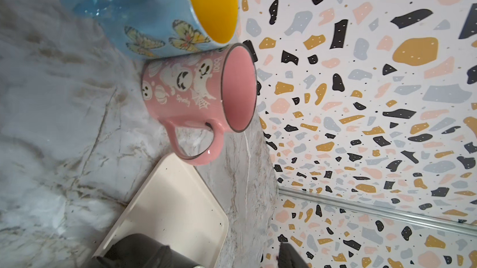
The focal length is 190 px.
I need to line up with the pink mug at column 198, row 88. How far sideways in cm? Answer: left by 2.5 cm
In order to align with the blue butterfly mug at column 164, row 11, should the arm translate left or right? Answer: left
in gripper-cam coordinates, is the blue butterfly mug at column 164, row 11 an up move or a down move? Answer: up
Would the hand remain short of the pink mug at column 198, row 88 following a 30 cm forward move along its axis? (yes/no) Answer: no
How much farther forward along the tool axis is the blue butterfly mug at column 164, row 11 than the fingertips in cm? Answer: 11.0 cm
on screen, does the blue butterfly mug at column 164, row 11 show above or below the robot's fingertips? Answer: above
